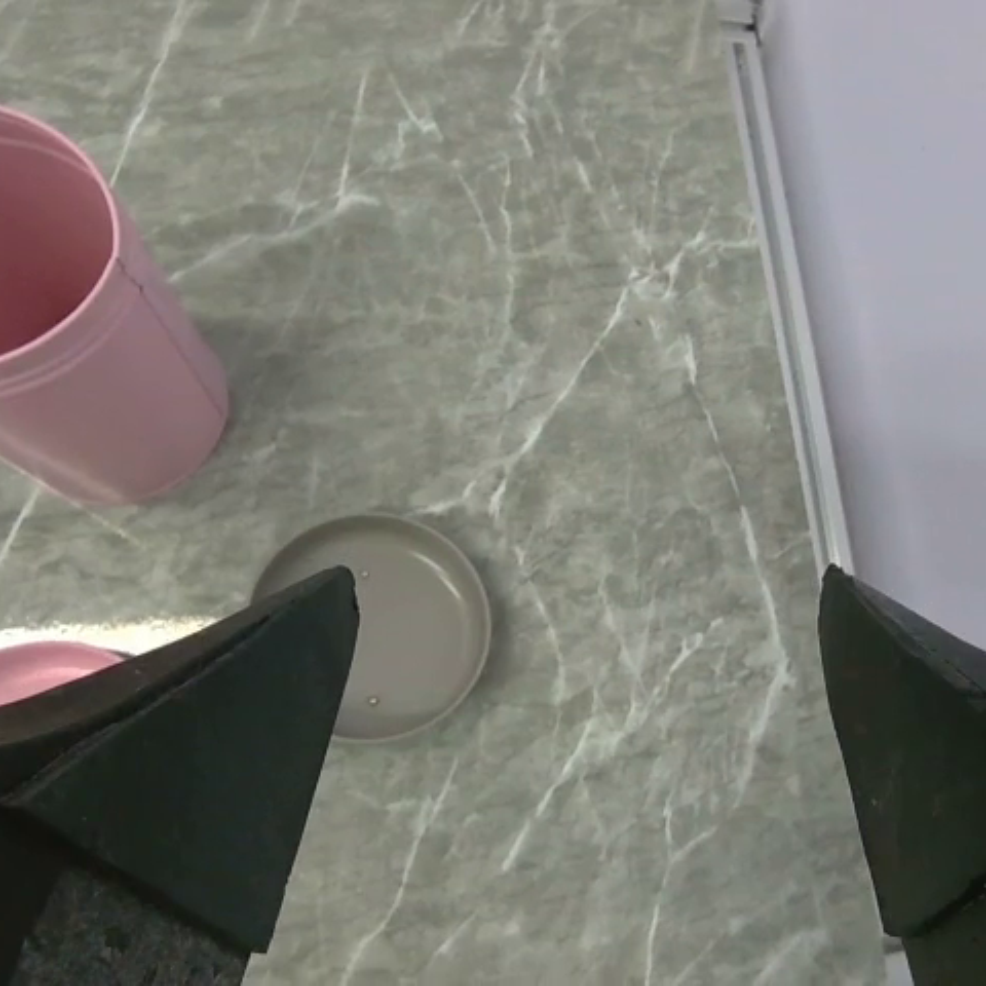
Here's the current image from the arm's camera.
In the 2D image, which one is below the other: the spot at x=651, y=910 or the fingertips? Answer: The spot at x=651, y=910.
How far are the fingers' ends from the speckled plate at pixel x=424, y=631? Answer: 27.3 centimetres.
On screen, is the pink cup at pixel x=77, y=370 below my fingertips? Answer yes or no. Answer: No.
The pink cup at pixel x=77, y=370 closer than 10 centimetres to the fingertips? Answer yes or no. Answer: No.
